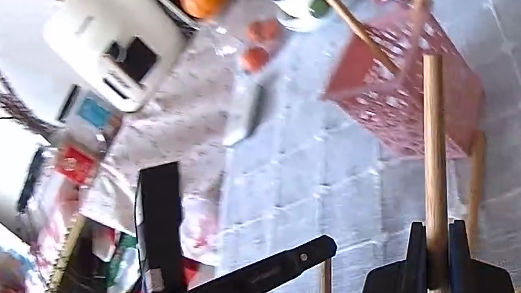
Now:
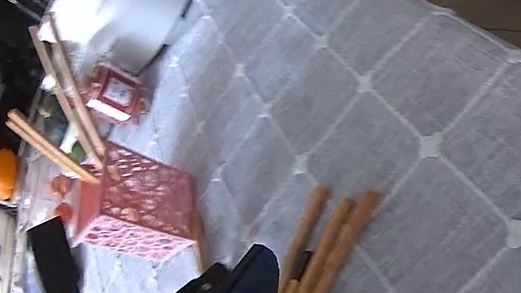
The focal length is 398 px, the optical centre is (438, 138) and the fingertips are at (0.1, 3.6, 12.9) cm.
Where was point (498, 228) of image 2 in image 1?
out of view
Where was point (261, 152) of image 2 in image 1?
out of view
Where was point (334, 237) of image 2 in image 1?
out of view
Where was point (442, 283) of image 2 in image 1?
out of view
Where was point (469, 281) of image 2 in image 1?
out of view
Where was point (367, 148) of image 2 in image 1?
out of view
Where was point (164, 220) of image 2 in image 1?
[450, 123]
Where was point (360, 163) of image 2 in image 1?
out of view
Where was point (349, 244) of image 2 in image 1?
out of view
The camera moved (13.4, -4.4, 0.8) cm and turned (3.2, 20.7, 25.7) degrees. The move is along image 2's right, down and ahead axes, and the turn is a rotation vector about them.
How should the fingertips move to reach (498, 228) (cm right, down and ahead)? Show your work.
Same point in image 1: out of view, so can't triangulate
Depth ~ 18.9 cm
Right of the camera ~ 3.0 cm
Down from the camera ~ 4.4 cm
From the fingertips = (right, down, depth) - fingertips = (3.0, 4.4, 18.9) - (0.1, 3.6, 12.9) = (2.9, 0.8, 6.0) cm
Is that point where the fingertips would close? no
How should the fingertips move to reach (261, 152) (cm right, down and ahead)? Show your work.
Same point in image 1: out of view, so can't triangulate
Depth ~ 28.6 cm
Right of the camera ~ -13.7 cm
Down from the camera ~ 1.1 cm
From the fingertips = (right, down, depth) - fingertips = (-13.7, 1.1, 28.6) - (0.1, 3.6, 12.9) = (-13.8, -2.5, 15.7) cm
Is that point where the fingertips would close? no
